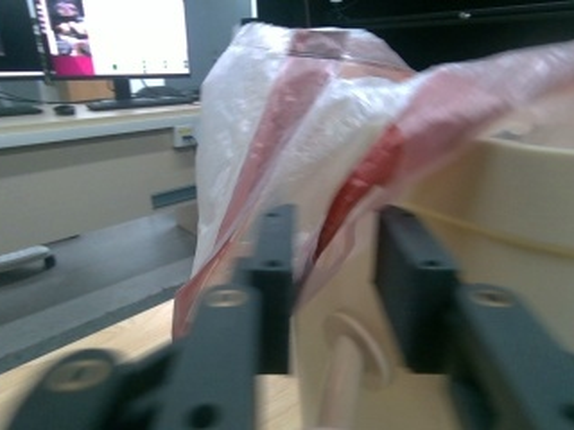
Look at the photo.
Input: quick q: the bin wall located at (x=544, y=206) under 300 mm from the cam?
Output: yes
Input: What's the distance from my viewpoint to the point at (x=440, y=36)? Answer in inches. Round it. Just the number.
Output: 48
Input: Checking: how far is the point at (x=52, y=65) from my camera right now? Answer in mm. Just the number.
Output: 1539
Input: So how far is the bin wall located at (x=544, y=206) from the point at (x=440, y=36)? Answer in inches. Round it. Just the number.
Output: 52
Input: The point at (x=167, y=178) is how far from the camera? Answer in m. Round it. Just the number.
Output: 1.60
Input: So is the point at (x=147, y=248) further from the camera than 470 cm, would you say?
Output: no
